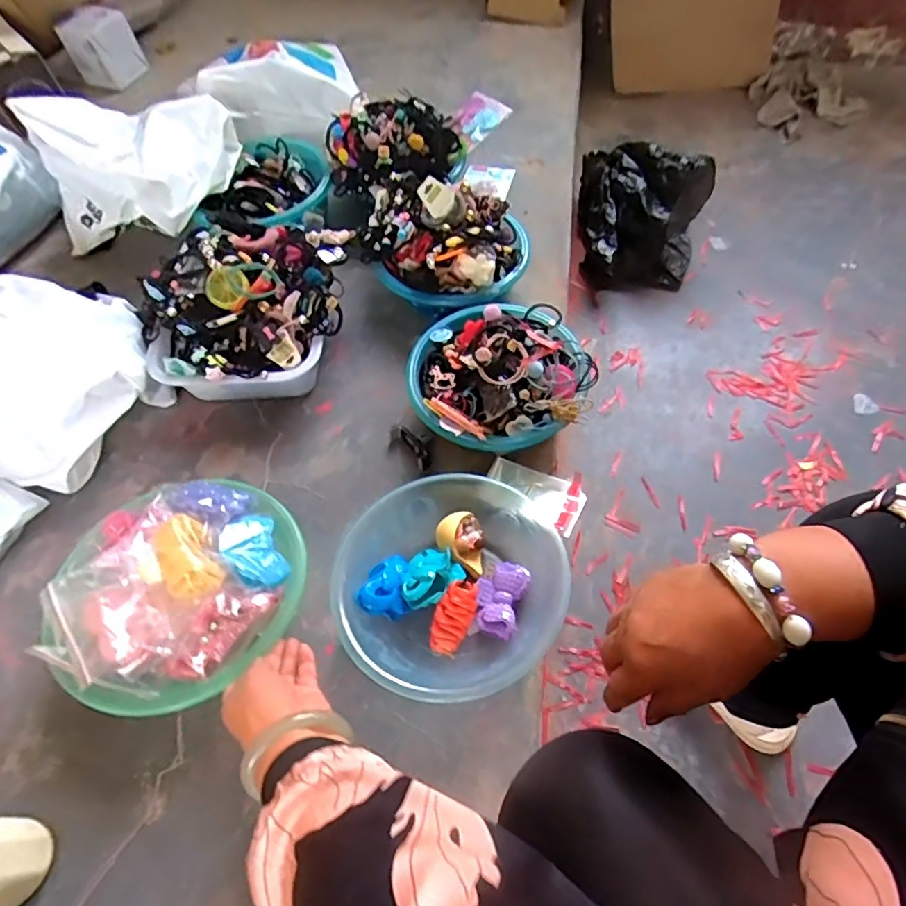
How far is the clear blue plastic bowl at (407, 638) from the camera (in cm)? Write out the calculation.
Edges: (331, 588), (571, 588)
Real span ≈ 26.0 cm
Apparent span = 571 - 331 = 240 px
Focal length ≈ 550 px
Distance from the camera = focal length × real span / apparent span = 550 × 26.0 / 240 = 59.6 cm
